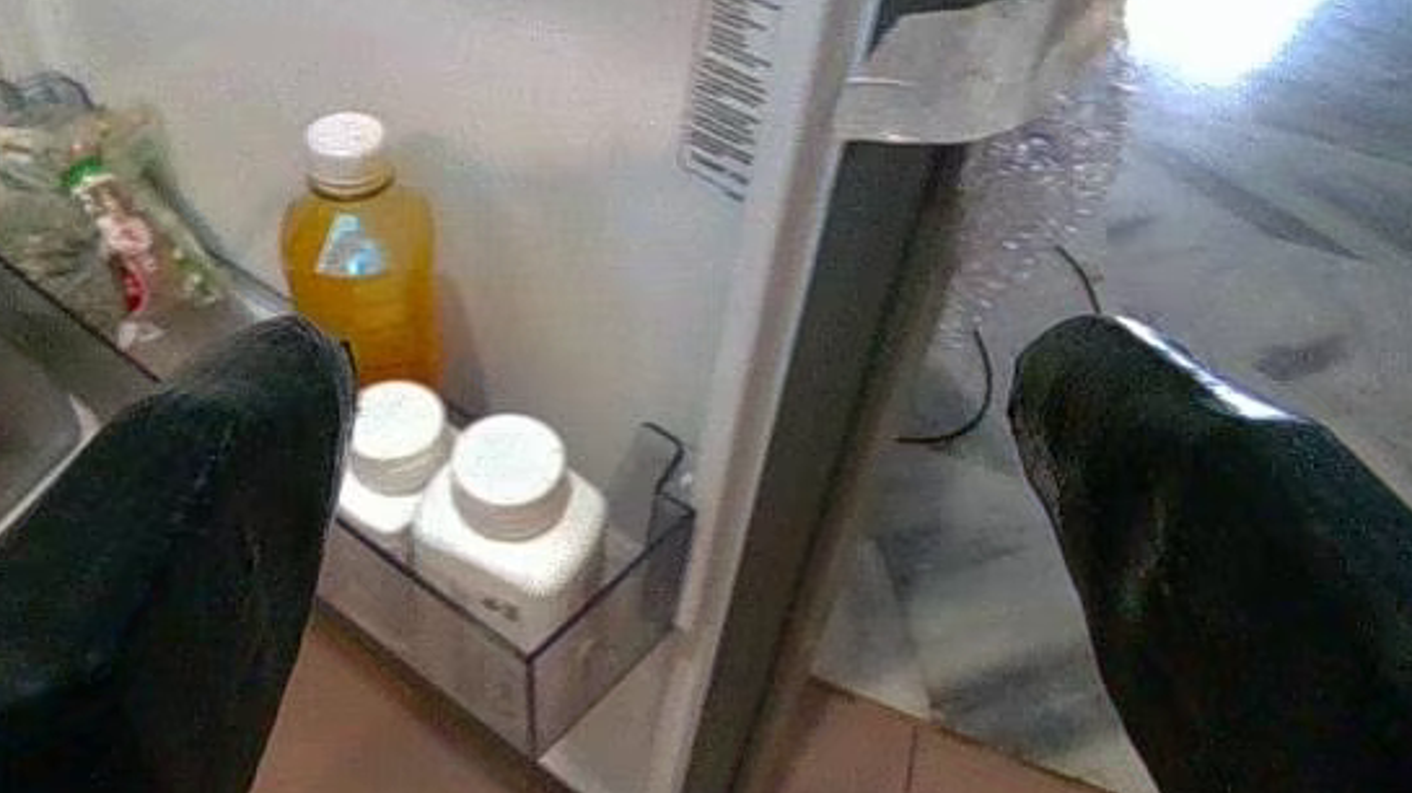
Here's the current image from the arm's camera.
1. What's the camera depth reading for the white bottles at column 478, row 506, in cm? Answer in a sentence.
Measured from the camera, the white bottles at column 478, row 506 is 37.2 centimetres away.
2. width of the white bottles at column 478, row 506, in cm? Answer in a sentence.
The white bottles at column 478, row 506 is approximately 6.6 centimetres in width.
